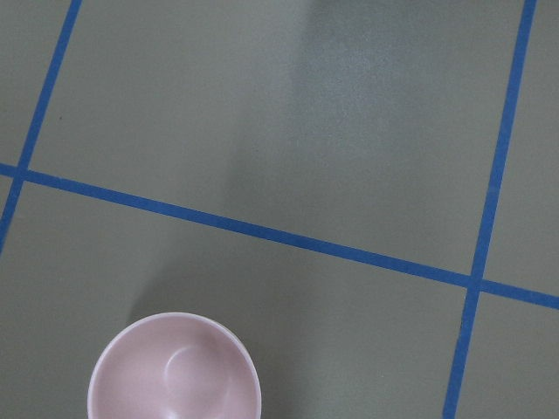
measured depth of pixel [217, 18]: 14.4 inches.
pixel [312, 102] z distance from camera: 13.9 inches.
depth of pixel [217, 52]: 14.2 inches.
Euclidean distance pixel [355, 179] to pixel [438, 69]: 4.8 inches.
